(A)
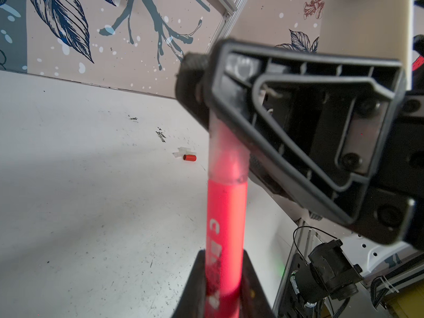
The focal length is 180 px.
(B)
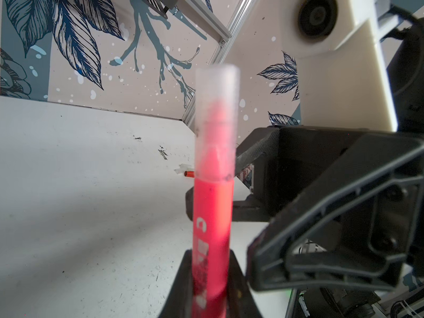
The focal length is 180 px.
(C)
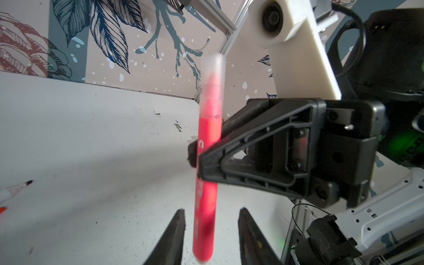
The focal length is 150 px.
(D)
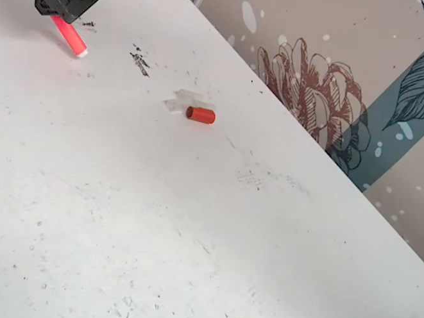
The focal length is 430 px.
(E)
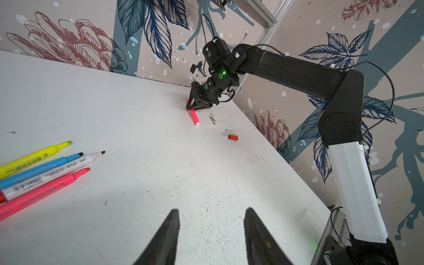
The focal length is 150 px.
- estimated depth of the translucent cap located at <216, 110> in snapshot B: 0.060 meters
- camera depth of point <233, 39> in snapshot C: 0.795 meters
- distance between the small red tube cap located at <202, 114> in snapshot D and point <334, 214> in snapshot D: 0.223 meters
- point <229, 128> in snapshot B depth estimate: 0.063 meters
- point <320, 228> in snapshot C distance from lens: 0.350 meters
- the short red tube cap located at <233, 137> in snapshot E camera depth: 0.569 meters
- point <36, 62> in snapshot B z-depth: 0.433 meters
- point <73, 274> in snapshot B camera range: 0.238 meters
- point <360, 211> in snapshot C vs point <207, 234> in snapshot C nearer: point <207, 234> in snapshot C
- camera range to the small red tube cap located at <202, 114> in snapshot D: 0.576 meters
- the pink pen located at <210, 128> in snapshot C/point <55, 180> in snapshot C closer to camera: the pink pen located at <210, 128> in snapshot C
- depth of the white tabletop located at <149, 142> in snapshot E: 0.376 meters
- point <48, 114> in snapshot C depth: 0.334 meters
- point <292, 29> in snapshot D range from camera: 0.832 meters
